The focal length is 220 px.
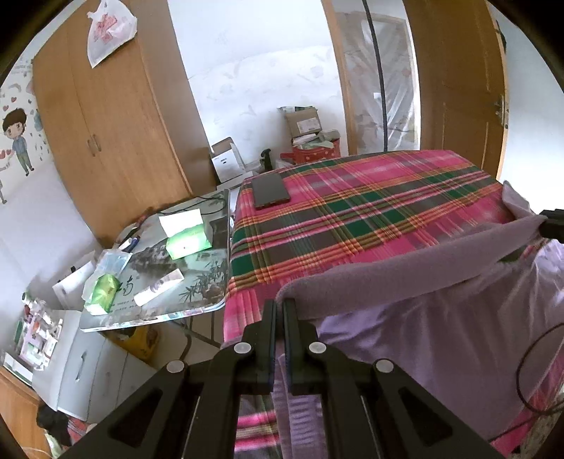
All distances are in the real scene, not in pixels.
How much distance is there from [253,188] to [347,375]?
0.502m

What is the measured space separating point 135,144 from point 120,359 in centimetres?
95.0

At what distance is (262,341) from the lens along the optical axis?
84 mm

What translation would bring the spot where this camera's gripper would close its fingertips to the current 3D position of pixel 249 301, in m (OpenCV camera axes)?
(-0.040, 0.037, 0.151)

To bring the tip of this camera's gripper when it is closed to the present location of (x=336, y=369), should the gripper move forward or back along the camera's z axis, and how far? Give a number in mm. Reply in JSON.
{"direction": "back", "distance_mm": 67}

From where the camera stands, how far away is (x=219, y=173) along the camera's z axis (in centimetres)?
132.3

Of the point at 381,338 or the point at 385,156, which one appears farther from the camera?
the point at 385,156

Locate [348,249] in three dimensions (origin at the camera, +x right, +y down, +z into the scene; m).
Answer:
(0.104, 0.003, 0.315)

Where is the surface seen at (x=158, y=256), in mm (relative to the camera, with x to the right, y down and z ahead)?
(-398, 30, 628)

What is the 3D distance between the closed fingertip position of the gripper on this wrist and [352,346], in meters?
0.124

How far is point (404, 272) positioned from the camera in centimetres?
12.3

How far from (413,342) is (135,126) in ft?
3.712

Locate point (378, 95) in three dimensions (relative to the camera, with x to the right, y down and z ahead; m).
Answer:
(0.824, -1.267, 1.336)

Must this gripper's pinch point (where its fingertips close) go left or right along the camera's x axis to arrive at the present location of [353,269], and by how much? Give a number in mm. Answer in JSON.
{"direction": "right", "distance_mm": 46}

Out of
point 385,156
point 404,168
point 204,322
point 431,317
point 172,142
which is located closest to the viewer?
point 431,317

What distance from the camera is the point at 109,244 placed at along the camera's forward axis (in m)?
1.106

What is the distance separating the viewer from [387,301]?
0.122 m

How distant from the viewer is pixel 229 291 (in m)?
0.306

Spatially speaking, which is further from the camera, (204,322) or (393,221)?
(204,322)

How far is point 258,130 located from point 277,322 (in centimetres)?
145.4

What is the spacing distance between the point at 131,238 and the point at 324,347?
89.9 cm

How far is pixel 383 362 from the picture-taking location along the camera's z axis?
0.064 m

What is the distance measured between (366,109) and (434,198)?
154.4 cm

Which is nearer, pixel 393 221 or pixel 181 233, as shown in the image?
pixel 393 221

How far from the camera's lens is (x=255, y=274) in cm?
31.6

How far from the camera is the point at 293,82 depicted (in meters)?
1.079

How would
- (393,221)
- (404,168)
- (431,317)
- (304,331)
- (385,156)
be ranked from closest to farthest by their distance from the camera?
1. (304,331)
2. (431,317)
3. (393,221)
4. (404,168)
5. (385,156)
